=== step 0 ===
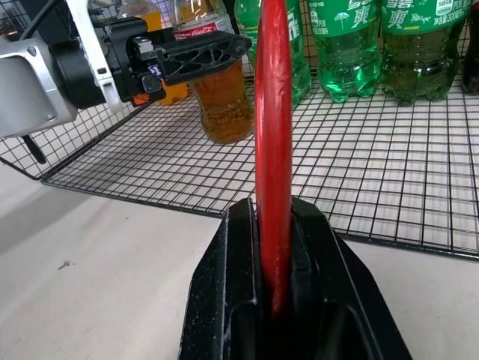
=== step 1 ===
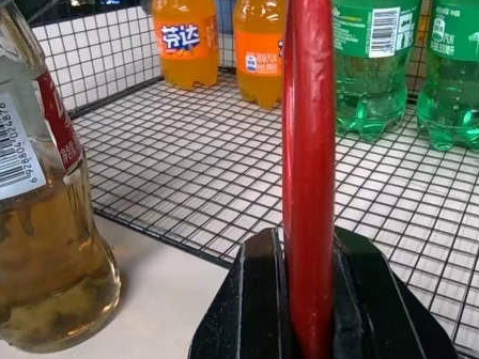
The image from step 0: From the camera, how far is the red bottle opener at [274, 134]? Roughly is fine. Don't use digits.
Six centimetres.

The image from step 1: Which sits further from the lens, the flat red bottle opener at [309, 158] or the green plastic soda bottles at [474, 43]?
The green plastic soda bottles.

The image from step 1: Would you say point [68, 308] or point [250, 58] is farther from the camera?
Point [250, 58].

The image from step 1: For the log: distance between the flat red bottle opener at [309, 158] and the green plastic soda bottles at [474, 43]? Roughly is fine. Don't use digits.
Twenty-six centimetres.

